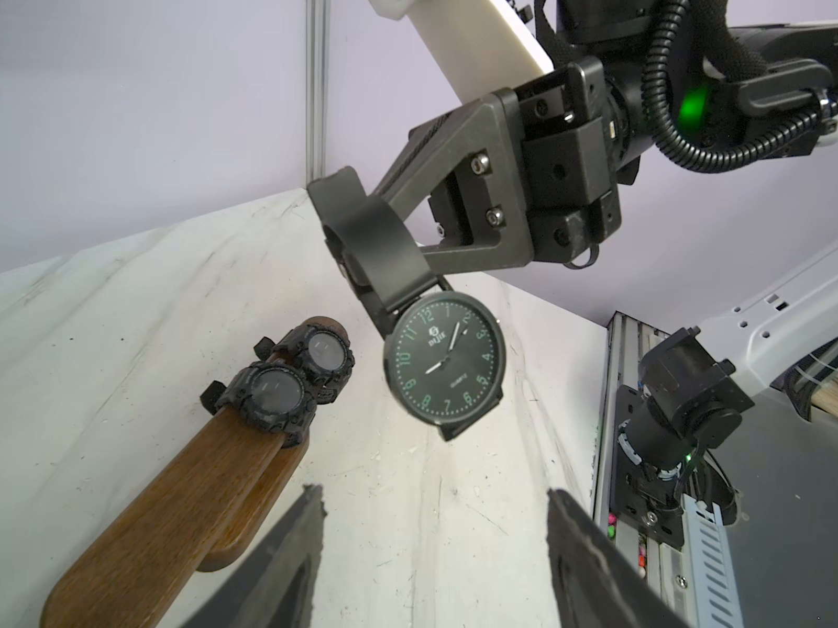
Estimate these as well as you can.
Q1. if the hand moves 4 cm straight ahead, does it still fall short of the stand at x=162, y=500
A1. Yep

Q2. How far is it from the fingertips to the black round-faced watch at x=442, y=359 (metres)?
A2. My estimate: 0.040 m.

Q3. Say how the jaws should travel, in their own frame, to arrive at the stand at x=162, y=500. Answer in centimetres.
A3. The gripper should go 16.3 cm left, 9.9 cm down and 7.5 cm forward.

